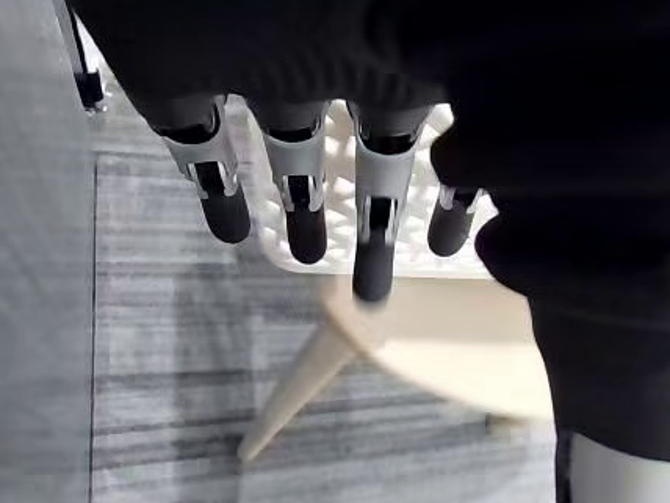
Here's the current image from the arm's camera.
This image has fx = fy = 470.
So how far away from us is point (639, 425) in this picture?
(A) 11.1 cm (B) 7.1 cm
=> B
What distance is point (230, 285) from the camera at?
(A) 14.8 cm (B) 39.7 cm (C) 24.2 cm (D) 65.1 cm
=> D
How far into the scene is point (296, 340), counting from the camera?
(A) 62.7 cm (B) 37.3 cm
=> A
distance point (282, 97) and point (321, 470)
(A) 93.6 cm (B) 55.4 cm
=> B
